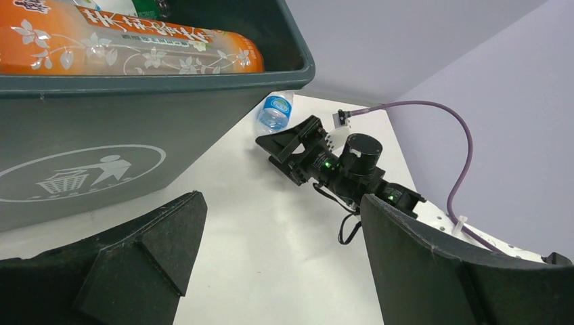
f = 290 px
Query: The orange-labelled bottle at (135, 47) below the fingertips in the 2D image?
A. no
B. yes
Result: A
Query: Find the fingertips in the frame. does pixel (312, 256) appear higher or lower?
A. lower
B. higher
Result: A
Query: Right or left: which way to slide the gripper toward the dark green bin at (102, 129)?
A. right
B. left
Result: B
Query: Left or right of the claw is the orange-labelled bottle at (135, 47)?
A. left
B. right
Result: A
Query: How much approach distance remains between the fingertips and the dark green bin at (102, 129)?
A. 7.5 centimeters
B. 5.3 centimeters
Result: B
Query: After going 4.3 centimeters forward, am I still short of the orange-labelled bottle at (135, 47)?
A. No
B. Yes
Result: B
